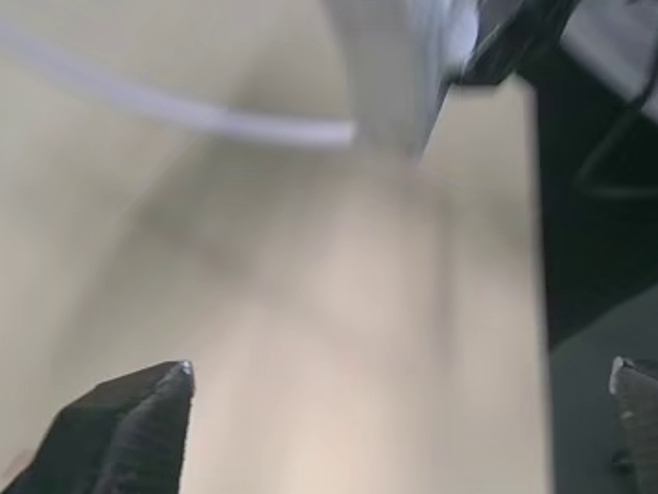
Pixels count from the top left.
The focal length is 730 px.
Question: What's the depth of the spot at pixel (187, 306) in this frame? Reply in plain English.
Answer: Looking through the camera, the spot at pixel (187, 306) is about 235 millimetres away.

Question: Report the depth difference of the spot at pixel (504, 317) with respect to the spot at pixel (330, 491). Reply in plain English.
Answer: The depth of the spot at pixel (504, 317) exceeds that of the spot at pixel (330, 491) by 110 millimetres.

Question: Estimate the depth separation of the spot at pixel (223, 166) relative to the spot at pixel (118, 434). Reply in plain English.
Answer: How much farther the spot at pixel (223, 166) is than the spot at pixel (118, 434) from the camera: 221 millimetres.

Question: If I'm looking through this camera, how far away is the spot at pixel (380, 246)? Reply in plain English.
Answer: The camera is separated from the spot at pixel (380, 246) by 309 millimetres.

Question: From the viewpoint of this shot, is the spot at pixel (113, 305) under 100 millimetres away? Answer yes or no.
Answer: No

